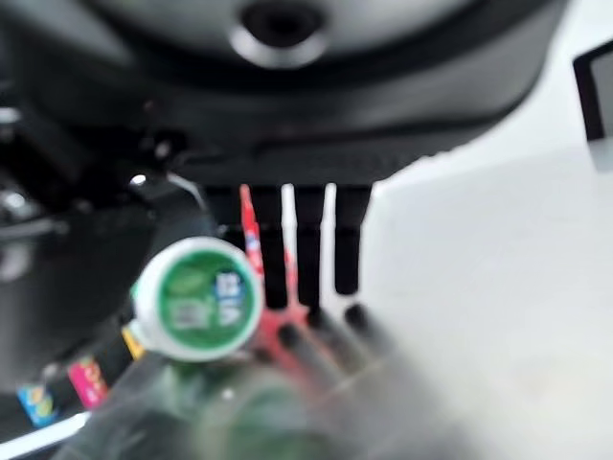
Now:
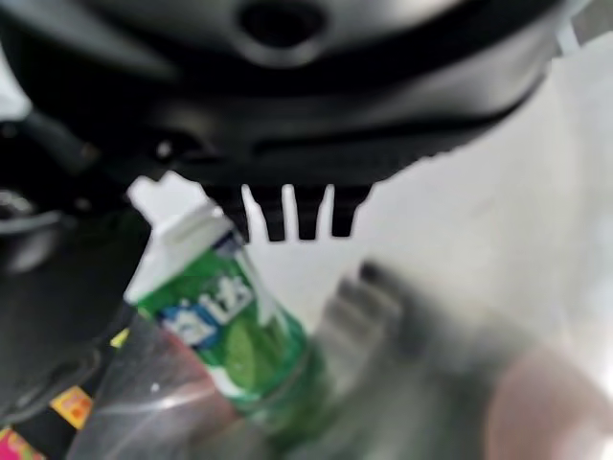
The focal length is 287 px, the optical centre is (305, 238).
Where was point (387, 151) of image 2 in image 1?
on the gripper
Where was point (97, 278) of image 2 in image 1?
on the gripper
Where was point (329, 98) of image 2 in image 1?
on the gripper
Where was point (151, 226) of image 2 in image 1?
moved
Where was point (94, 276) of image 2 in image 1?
on the gripper
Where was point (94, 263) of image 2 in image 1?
on the gripper
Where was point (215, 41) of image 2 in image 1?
on the gripper
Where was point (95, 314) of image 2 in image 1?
on the gripper
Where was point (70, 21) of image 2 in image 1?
on the gripper
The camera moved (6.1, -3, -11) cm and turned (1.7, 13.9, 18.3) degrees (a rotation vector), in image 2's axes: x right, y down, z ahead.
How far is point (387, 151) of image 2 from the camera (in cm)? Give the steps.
In image 1: it moves with the camera, so can't triangulate
Estimated depth ≈ 6.1 cm
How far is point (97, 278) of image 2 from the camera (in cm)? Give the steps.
In image 1: it moves with the camera, so can't triangulate
Estimated depth ≈ 7.4 cm
